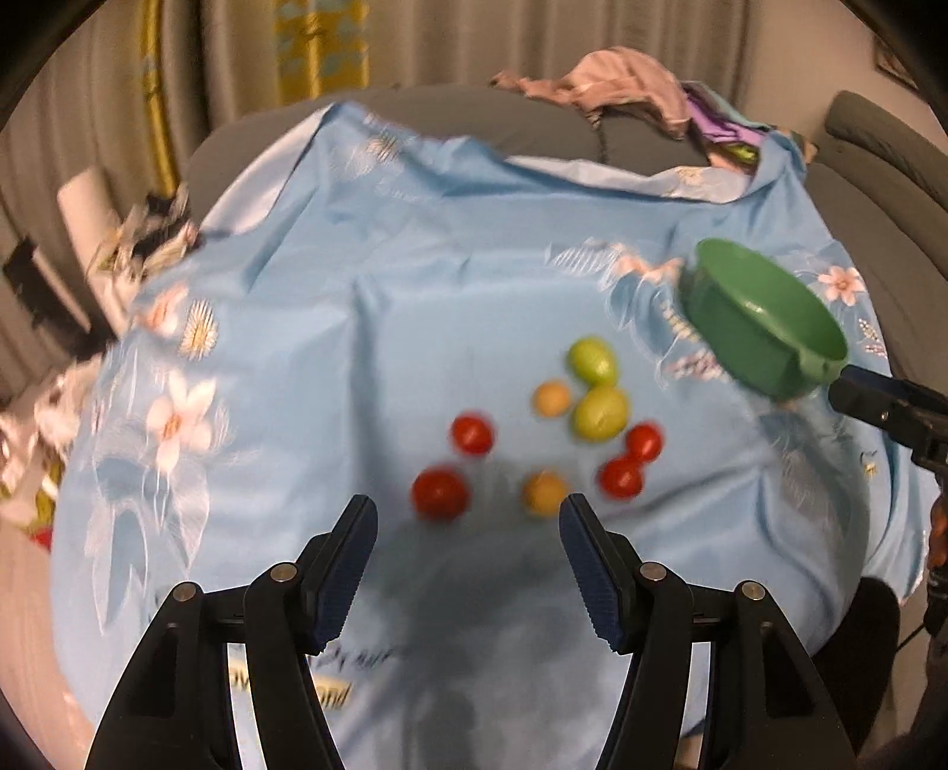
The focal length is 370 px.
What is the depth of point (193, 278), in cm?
34.1
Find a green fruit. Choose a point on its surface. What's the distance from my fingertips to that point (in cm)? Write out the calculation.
Where the fingertips would meet: at (472, 501), depth ≈ 13.1 cm
Green fruit: at (591, 356), depth ≈ 25.4 cm
Forward = object depth - fingertip depth = 25.4 - 13.1 = 12.3 cm
Right of the fingertips ≈ 8.6 cm
Down from the fingertips ≈ -7.0 cm
Distance = sqrt(forward^2 + right^2 + down^2) = sqrt(12.3^2 + 8.6^2 + (-7.0)^2) = 16.6 cm
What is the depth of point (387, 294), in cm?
32.2
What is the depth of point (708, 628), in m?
0.059
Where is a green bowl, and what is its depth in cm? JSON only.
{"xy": [768, 330], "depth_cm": 21.9}
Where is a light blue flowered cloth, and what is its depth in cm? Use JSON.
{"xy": [383, 282], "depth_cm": 32.0}
